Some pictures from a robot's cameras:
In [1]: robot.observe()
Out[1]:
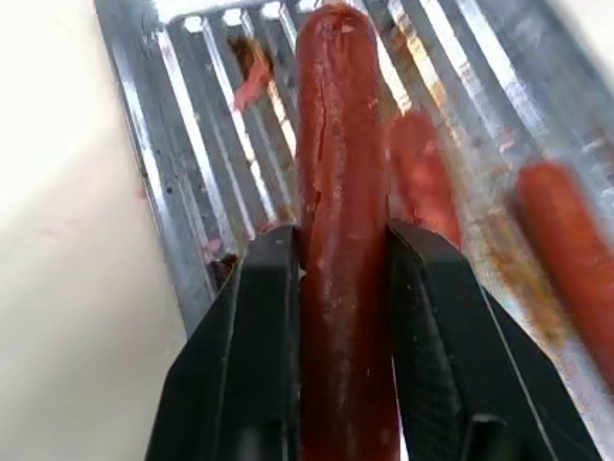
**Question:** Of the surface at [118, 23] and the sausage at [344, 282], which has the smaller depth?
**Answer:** The sausage at [344, 282].

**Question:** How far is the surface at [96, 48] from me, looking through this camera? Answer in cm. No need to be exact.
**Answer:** 17 cm.

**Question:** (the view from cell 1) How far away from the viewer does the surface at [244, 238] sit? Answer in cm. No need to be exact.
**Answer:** 15 cm.

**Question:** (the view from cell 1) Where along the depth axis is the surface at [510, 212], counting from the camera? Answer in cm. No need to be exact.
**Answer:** 16 cm.

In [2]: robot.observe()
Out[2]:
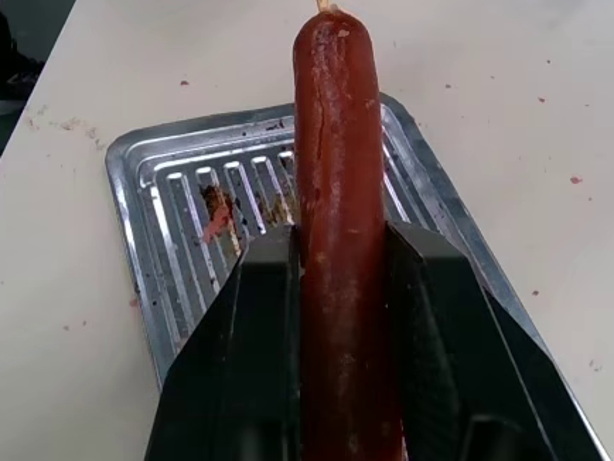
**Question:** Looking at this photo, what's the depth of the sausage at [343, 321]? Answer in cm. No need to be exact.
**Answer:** 8 cm.

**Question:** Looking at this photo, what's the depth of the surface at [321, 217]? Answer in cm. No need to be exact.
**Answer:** 9 cm.

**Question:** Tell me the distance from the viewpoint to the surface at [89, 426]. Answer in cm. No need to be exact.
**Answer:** 19 cm.

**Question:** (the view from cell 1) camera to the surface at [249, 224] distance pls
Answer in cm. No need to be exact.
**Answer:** 15 cm.

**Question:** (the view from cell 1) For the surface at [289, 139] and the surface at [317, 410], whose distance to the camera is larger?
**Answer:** The surface at [289, 139].

